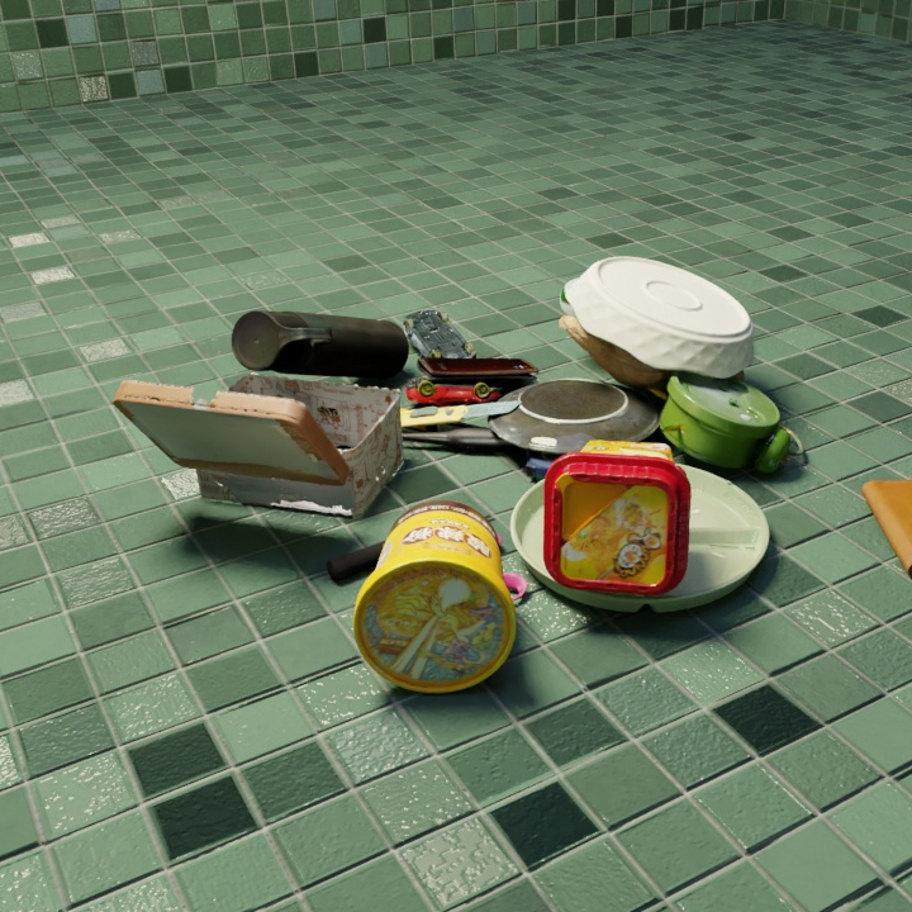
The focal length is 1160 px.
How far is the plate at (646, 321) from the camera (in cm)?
121.7
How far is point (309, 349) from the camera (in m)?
1.198
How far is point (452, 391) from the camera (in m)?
1.260
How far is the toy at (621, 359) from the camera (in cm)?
126.0
